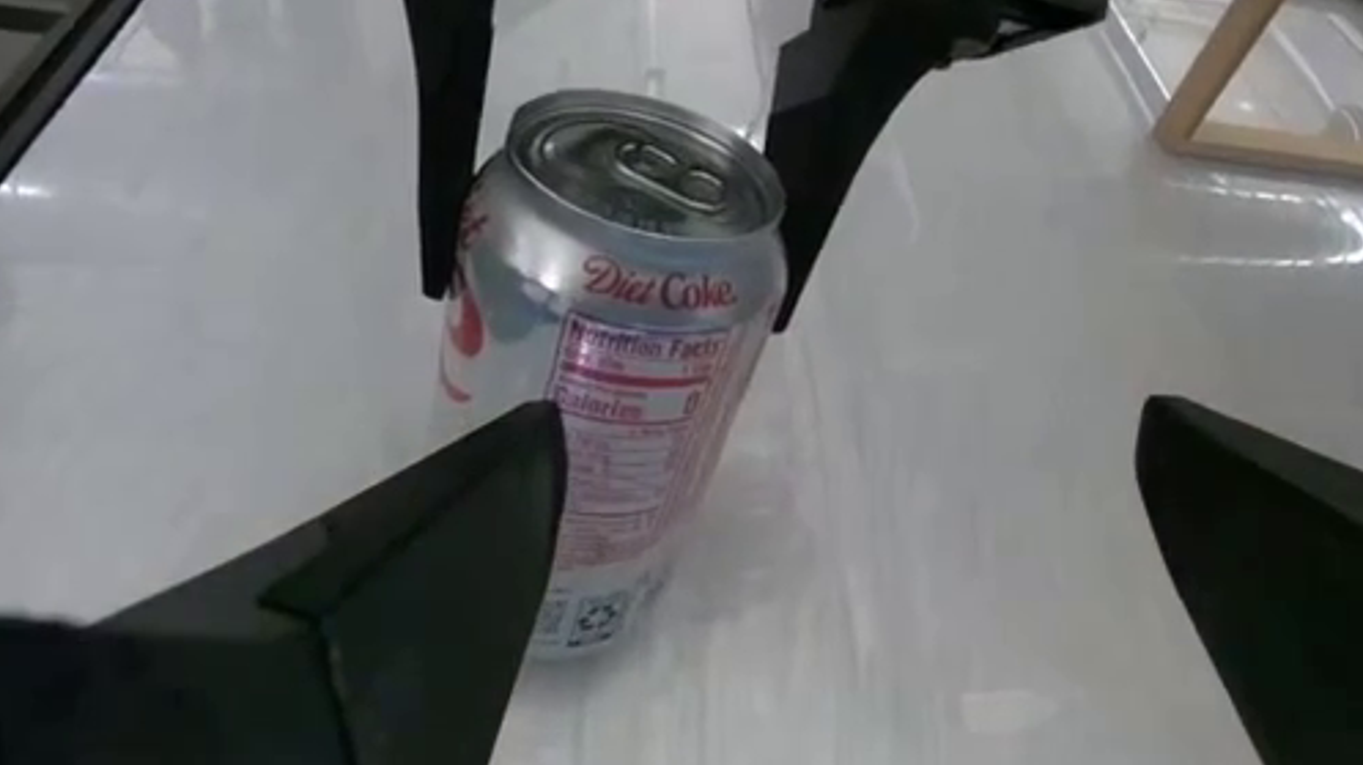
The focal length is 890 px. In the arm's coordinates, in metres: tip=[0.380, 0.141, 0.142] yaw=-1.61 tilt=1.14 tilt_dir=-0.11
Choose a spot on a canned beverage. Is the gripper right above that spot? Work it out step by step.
Canned beverage: pixel (621, 275)
Spot straight below the gripper: below the picture
Error right in the picture ~ -0.035 m
Error up in the picture ~ 0.049 m
Picture right, in the arm's axes = (cos(yaw), sin(yaw)) = (cos(-1.61), sin(-1.61)) = (-0.039, -0.999)
Picture up, in the arm's axes = (-sin(yaw), cos(yaw)) = (0.999, -0.039)
Move = error right * picture right + error up * picture up = -0.035 * (-0.039, -0.999) + 0.049 * (0.999, -0.039) = (0.050, 0.033) m
New position = tip + move = (0.380, 0.141) + (0.050, 0.033) = (0.430, 0.174) m
Distance to move = sqrt(0.050**2 + 0.033**2) = 0.060 m
Lined up (within 0.02 m)? 0.060 >= 0.02, so no
